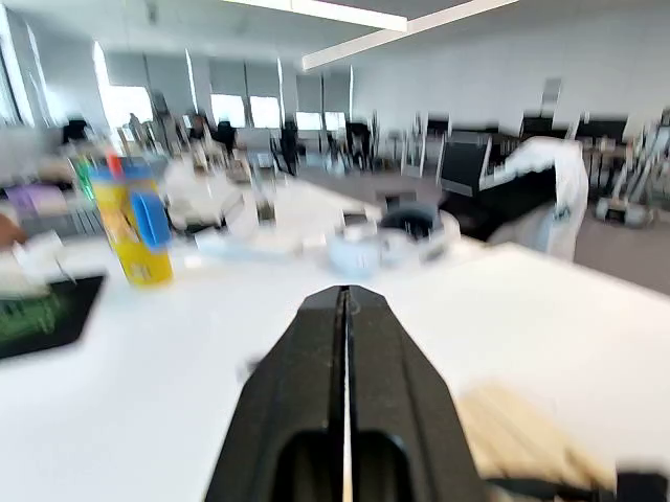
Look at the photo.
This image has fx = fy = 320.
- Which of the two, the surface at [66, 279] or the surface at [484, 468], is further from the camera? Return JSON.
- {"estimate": "surface at [66, 279]"}
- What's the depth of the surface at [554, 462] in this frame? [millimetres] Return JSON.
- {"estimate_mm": 227}
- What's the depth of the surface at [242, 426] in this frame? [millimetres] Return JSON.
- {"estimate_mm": 54}
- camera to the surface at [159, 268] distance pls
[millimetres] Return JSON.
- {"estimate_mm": 439}
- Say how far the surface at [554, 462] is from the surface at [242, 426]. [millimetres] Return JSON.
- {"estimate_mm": 266}
